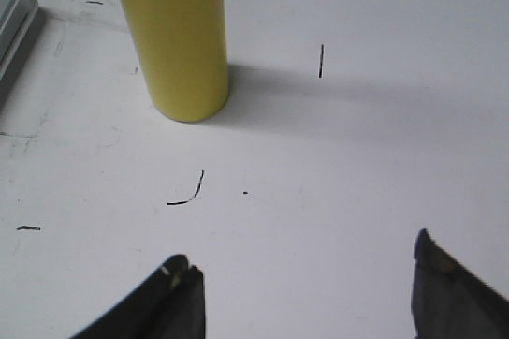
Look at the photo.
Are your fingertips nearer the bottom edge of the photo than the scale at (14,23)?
Yes
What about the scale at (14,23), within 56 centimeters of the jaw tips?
Yes
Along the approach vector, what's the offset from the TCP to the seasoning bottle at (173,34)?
About 0.191 meters
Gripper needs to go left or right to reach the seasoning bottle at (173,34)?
Left
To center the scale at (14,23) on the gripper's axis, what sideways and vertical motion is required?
0.223 meters to the left, then 0.042 meters up
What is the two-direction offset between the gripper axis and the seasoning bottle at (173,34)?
0.079 meters to the left, then 0.043 meters up
